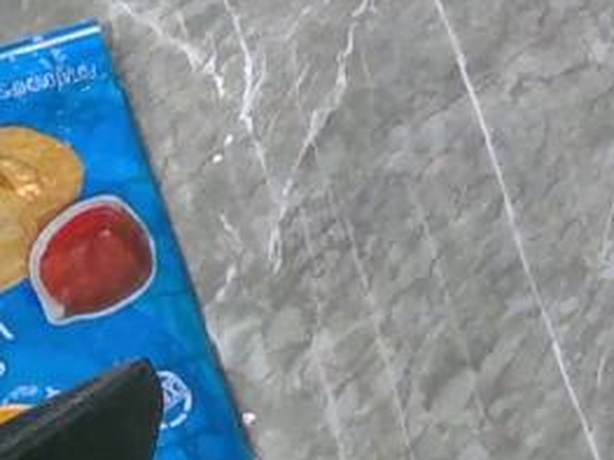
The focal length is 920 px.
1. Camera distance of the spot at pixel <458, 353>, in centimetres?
Approximately 40.3 centimetres.
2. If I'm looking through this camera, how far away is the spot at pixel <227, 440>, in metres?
Approximately 0.379 metres.
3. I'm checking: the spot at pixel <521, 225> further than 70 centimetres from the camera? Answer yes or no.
No.
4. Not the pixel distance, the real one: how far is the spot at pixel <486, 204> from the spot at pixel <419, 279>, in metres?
Approximately 0.049 metres.
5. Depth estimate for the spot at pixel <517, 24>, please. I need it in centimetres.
Approximately 45.1 centimetres.
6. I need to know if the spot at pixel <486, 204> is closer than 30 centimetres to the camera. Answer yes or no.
No.
